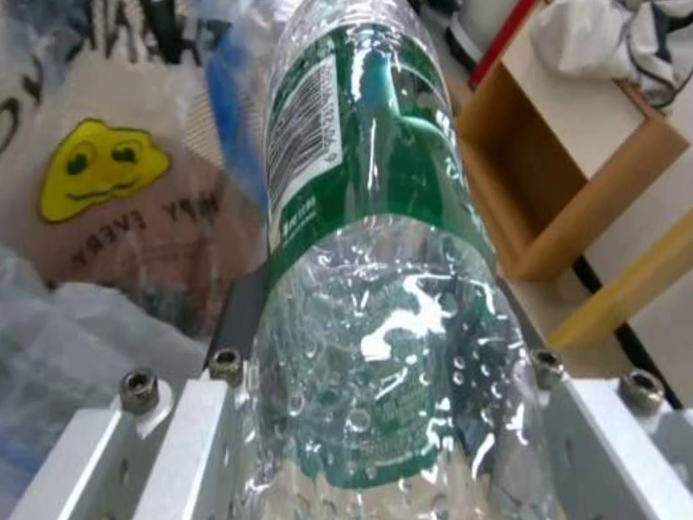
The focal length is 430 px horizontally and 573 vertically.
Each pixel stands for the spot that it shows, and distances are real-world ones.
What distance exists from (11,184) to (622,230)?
1.630m

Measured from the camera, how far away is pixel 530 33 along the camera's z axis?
114.2 cm

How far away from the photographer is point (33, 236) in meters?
0.279

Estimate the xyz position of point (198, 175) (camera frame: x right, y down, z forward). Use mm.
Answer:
(-117, -50, 333)

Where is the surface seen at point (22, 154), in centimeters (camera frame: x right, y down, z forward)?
(-19.6, -4.8, 24.9)

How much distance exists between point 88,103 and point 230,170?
10.2cm

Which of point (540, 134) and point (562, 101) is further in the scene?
point (540, 134)

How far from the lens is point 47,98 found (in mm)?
249

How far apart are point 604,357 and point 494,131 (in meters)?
0.608

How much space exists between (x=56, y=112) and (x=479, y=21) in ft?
6.966

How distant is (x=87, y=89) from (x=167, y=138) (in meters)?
0.057

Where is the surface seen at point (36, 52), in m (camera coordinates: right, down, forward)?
(-0.173, -0.087, 0.232)

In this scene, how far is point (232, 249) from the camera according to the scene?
36.3 centimetres

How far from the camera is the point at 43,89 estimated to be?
0.244 m

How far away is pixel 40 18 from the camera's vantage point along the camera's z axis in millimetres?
227

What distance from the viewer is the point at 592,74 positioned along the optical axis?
104.6 centimetres

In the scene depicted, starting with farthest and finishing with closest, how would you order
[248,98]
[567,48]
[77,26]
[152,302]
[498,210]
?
[498,210] → [567,48] → [152,302] → [248,98] → [77,26]

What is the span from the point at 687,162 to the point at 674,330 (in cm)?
38.3

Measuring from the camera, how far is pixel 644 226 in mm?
1412

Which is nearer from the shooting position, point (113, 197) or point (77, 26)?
point (77, 26)

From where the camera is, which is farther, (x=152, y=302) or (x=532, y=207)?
(x=532, y=207)

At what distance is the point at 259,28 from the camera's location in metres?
0.273

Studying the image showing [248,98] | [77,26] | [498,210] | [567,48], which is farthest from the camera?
[498,210]
